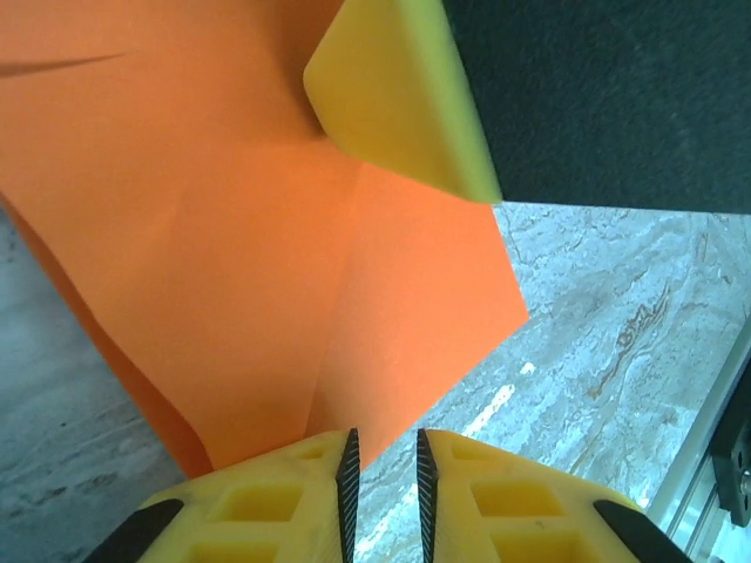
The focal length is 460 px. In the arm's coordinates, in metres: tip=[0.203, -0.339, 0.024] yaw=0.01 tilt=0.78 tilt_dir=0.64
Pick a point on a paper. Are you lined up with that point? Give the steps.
Paper: at (270, 235)
Going straight down, the gripper lands at: (356, 439)
Offset right in the picture ≈ -0.021 m
Offset up in the picture ≈ 0.044 m
Picture right, in the arm's axes = (cos(yaw), sin(yaw)) = (cos(0.01), sin(0.01)) = (1.000, 0.010)
Picture up, in the arm's axes = (-sin(yaw), cos(yaw)) = (-0.010, 1.000)
Move = offset right × picture right + offset up × picture up = -0.021 × (1.000, 0.010) + 0.044 × (-0.010, 1.000) = (-0.021, 0.044) m
Target = tip + move = (0.203, -0.339) + (-0.021, 0.044) = (0.182, -0.295) m
Distance to move = √((-0.021)² + 0.044²) = 0.049 m
Lined up (within 0.02 m)? 0.049 ≥ 0.02, so no
